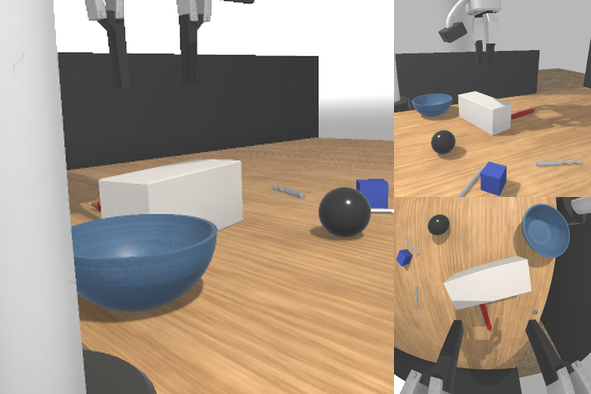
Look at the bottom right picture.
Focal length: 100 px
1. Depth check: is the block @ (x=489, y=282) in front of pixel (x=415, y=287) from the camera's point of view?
yes
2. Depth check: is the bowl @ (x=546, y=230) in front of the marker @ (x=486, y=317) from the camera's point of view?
yes
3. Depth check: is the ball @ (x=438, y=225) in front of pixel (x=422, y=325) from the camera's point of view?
yes
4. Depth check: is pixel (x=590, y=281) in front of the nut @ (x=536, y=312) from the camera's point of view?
no
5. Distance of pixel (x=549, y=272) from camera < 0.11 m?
no
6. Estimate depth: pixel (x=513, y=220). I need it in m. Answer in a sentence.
The z-distance from the camera to pixel (x=513, y=220) is 0.147 m.
